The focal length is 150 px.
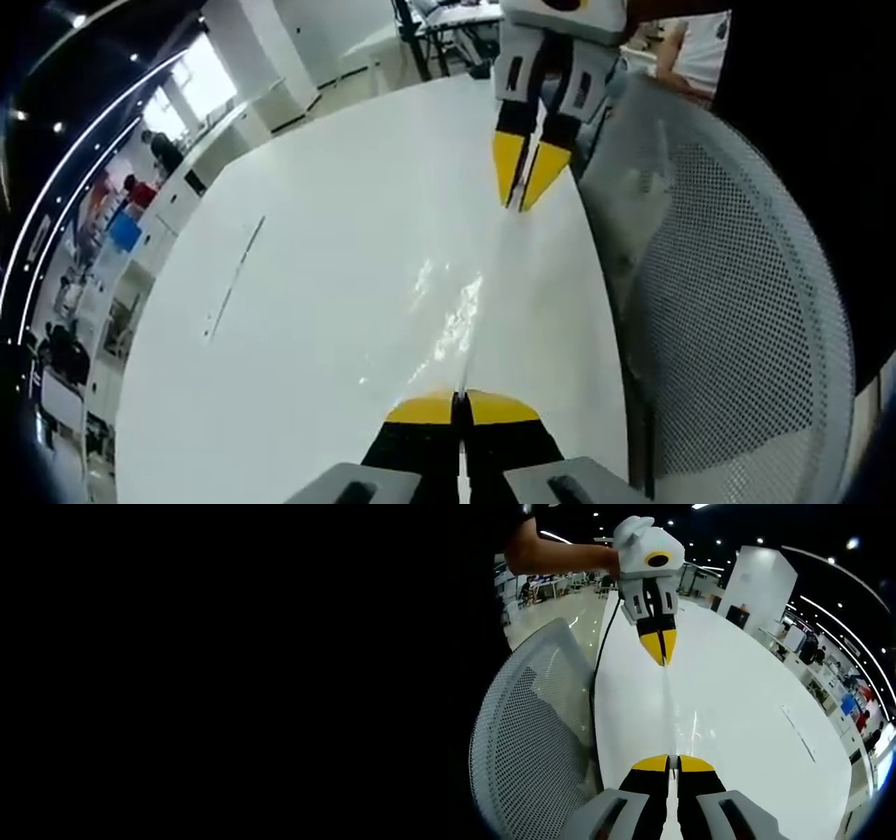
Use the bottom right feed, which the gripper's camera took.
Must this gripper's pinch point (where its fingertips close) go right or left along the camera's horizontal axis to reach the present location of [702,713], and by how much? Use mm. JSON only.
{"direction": "right", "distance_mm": 58}

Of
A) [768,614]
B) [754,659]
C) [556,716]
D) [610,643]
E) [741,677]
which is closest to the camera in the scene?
[556,716]

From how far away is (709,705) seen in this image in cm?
35.4

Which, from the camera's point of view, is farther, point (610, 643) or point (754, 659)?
point (754, 659)

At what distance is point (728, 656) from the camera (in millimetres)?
629

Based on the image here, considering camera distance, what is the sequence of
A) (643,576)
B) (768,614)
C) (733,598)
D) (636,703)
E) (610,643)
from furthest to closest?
(733,598) → (768,614) → (610,643) → (636,703) → (643,576)

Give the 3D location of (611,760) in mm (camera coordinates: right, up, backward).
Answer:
(-96, -122, -199)

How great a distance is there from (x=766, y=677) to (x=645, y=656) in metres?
0.553

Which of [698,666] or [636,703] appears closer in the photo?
[636,703]

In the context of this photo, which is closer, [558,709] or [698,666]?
[558,709]

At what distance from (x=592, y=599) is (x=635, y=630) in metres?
4.419

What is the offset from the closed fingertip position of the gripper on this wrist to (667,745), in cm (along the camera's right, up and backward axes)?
(-2.1, -5.5, -12.1)

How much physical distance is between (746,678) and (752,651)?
1.368ft

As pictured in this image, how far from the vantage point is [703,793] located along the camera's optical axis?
0.058 m

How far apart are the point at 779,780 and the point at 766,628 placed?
2.576 meters

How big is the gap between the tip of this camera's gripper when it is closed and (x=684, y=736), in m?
0.154

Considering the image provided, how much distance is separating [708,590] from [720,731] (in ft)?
17.882

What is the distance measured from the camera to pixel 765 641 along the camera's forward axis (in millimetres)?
2151

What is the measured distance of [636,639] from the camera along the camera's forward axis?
0.508 meters

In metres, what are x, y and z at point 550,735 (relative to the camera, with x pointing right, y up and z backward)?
(-0.167, -0.070, -0.142)

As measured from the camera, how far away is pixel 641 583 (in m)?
0.158

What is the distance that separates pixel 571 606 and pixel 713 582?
4544 millimetres

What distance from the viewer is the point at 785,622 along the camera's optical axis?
3390 millimetres

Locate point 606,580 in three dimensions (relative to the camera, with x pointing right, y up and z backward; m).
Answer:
(-2.160, 3.407, -3.655)

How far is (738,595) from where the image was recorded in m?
2.071

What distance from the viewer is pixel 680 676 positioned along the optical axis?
41.2 centimetres

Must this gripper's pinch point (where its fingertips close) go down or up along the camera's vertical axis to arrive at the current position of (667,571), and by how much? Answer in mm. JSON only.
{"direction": "up", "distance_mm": 197}
